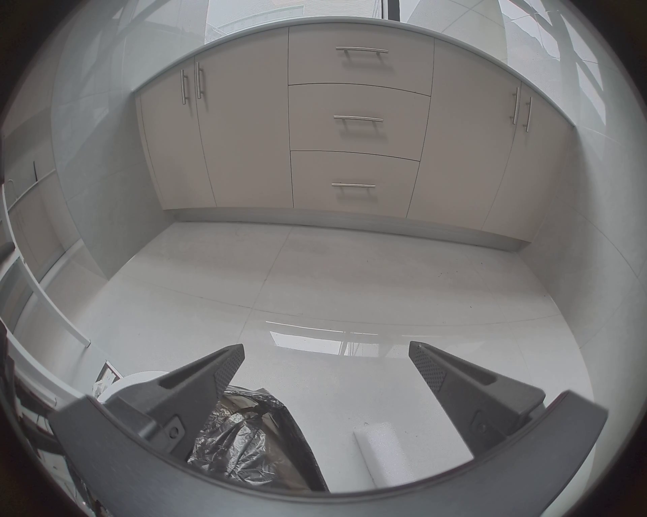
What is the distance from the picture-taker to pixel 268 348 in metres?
0.363

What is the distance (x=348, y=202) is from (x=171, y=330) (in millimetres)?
710

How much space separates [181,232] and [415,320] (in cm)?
109.3

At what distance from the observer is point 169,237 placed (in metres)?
0.726

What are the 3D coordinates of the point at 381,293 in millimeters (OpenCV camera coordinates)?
(171, 100, 497)

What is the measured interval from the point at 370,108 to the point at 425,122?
0.596 feet

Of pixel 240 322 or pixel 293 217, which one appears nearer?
pixel 240 322

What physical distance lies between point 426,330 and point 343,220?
1.731 ft

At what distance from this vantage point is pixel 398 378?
1.018 ft

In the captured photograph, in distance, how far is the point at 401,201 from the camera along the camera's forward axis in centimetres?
60.4

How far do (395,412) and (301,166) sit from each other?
734mm

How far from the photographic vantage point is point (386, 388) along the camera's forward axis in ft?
0.969

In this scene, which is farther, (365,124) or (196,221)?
(196,221)

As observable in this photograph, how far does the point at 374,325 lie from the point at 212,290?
1.588 feet

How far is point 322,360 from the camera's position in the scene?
34.6cm

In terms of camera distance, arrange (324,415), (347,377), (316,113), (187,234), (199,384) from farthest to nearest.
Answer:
1. (187,234)
2. (316,113)
3. (347,377)
4. (324,415)
5. (199,384)

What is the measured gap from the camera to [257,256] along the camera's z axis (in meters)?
0.618

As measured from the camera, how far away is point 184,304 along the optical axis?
1.426 feet

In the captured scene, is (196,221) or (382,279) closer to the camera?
(382,279)

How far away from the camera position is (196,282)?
50.3 centimetres

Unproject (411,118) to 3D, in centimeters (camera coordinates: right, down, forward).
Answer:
(27.7, -44.0, 42.1)

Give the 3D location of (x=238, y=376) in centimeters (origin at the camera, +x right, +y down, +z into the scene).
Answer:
(-18.2, 25.0, 30.7)

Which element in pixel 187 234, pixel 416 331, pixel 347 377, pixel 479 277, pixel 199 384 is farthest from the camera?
pixel 187 234
